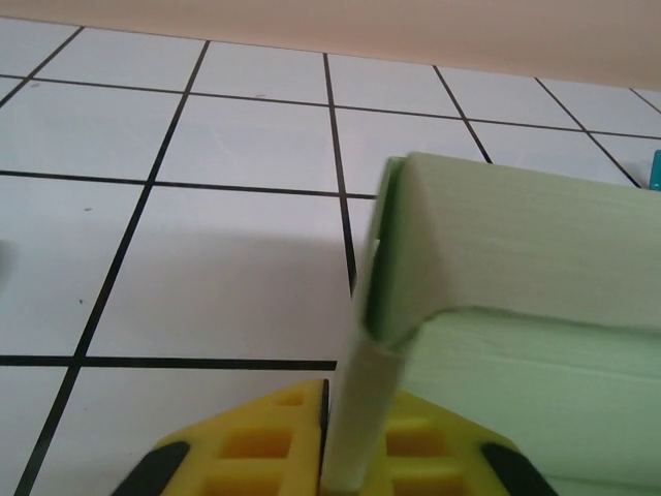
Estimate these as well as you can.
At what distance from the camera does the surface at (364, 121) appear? 27.9cm.
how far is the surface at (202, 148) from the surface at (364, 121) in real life 11.0cm.
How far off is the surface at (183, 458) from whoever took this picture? 6.0cm.
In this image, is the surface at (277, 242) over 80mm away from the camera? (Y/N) Y.
